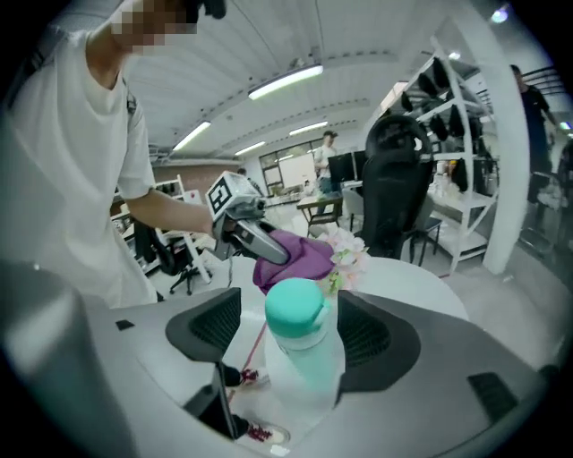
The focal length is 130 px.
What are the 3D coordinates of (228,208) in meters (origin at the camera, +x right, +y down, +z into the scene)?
(-0.098, -0.026, 0.214)

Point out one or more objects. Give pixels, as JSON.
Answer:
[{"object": "bottle", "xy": [299, 344]}]

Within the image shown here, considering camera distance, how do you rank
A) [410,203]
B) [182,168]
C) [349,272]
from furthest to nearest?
[182,168] > [410,203] > [349,272]

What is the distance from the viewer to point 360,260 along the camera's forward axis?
10.06 inches

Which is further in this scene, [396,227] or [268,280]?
[396,227]

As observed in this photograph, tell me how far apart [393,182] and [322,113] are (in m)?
4.486

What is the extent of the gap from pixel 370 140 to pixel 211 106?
3437mm

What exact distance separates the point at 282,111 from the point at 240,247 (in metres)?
4.425

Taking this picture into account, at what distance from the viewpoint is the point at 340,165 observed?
2.134 meters

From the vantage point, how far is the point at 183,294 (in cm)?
167.7

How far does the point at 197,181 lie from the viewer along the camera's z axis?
4687 mm

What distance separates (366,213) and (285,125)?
15.613ft

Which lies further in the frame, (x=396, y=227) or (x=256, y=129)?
(x=256, y=129)

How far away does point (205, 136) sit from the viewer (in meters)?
3.361

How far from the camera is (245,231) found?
0.696 ft

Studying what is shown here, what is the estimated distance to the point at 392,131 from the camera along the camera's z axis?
376 millimetres

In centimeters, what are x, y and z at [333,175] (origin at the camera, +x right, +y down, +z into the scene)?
(79.8, -85.0, 223.3)

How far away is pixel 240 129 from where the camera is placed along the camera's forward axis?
372.4 cm
